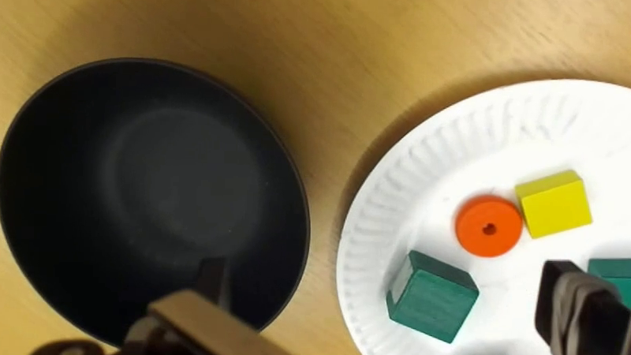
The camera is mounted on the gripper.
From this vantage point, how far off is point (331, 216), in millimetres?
363 mm
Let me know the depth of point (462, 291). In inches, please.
13.3 in
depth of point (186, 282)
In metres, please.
0.368 m
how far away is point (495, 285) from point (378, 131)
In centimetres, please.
12.1 cm
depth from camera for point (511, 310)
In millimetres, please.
368 mm
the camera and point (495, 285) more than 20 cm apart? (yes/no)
Yes
